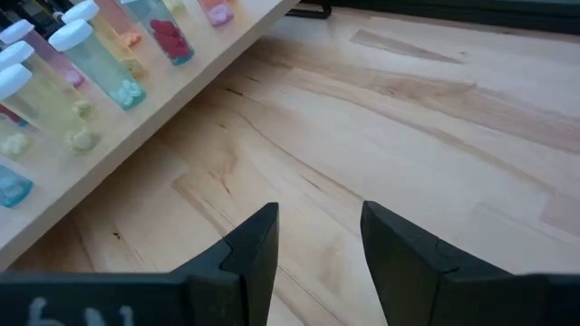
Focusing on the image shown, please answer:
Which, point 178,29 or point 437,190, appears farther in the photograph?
point 178,29

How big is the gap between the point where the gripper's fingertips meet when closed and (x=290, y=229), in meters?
0.072

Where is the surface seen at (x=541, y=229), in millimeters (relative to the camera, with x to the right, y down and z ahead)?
(115, 31, 136)

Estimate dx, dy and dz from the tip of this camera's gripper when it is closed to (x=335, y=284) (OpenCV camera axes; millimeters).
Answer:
(10, 44, 40)

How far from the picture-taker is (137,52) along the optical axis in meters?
0.301

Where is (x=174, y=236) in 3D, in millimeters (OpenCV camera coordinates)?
(-82, 50, 200)

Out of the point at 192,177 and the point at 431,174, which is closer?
the point at 431,174

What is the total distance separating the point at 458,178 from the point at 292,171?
0.101 meters

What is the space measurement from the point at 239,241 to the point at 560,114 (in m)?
0.196

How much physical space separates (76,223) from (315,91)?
22.7 cm

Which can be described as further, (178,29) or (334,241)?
(178,29)

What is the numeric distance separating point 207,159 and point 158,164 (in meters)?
0.051

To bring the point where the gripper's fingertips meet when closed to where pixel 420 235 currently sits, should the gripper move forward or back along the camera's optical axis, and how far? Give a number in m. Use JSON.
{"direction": "back", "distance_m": 0.034}

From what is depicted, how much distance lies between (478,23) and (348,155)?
6.23 inches

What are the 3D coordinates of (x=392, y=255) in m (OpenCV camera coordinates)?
(0.026, 0.025, 0.077)

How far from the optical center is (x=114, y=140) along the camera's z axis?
0.702 ft

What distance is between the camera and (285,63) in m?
0.284

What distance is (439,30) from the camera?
9.58 inches

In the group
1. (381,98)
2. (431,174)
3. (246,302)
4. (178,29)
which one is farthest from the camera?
(178,29)

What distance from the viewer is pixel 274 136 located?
22.9 centimetres

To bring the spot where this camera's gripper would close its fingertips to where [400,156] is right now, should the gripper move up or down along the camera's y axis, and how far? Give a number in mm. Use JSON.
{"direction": "up", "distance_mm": 23}

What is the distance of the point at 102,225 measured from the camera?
229mm

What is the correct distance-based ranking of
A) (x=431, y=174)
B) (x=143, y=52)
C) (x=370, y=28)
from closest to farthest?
(x=431, y=174)
(x=370, y=28)
(x=143, y=52)

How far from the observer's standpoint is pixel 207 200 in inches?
8.28

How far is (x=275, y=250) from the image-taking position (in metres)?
0.092

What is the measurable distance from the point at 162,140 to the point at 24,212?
0.111 metres

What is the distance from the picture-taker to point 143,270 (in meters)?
0.192
